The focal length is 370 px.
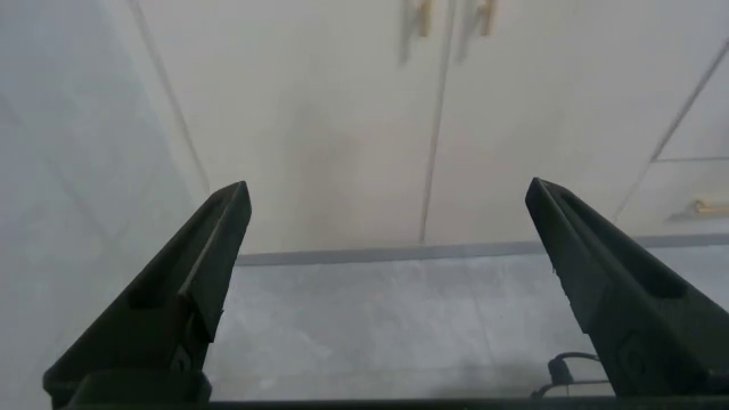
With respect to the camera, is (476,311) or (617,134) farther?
(476,311)

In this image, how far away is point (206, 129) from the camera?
570 mm

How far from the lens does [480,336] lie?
0.76 meters

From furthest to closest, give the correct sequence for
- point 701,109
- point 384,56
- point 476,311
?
1. point 476,311
2. point 701,109
3. point 384,56

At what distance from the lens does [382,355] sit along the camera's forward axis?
73.4 centimetres

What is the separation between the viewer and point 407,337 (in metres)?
0.76

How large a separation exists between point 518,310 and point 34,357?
2.636 ft

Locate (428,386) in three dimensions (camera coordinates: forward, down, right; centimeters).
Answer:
(69.4, 34.0, 12.5)

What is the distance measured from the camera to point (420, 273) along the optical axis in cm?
86.3

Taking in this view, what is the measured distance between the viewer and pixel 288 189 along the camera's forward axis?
65.6 centimetres

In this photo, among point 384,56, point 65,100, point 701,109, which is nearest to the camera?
point 65,100

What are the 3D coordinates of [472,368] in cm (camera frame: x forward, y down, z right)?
(71.8, 31.6, 21.4)

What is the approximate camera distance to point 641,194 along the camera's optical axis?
0.73 m

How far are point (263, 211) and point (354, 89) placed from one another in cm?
28.9

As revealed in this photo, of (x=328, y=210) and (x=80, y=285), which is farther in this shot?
(x=328, y=210)

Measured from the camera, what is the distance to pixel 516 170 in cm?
66.5

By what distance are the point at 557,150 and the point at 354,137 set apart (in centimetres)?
35.6

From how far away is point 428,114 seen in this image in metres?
0.57

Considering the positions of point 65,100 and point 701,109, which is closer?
point 65,100

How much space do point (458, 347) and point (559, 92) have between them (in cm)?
50.7

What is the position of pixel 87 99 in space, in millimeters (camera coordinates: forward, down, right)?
(416, -121, -312)

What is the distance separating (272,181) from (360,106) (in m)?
0.20

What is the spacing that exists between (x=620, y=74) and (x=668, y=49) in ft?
0.22
